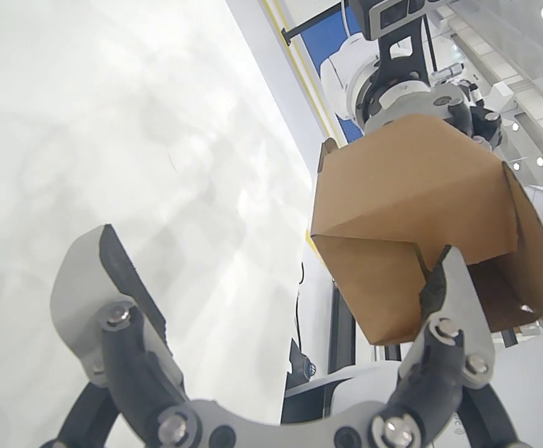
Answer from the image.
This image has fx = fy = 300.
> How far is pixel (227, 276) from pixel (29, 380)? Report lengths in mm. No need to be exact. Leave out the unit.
199
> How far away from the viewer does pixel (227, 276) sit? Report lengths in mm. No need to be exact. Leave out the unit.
335
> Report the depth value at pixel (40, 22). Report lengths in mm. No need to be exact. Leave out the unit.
208
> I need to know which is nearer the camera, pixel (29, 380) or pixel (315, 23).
pixel (29, 380)
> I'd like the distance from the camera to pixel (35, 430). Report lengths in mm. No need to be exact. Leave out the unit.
152
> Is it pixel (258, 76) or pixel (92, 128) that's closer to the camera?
pixel (92, 128)
